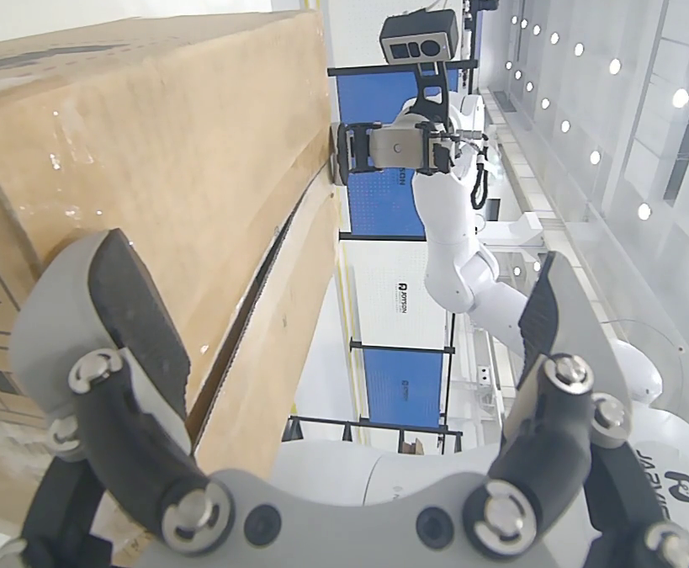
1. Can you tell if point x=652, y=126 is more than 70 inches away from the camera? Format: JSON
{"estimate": true}
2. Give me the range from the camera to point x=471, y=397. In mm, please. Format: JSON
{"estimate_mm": 4835}
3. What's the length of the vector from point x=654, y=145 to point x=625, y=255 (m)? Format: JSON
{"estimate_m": 1.423}
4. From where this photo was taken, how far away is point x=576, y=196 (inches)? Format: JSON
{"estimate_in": 235.2}
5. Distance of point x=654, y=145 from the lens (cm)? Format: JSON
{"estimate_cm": 453.2}
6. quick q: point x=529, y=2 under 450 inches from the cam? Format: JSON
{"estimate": true}
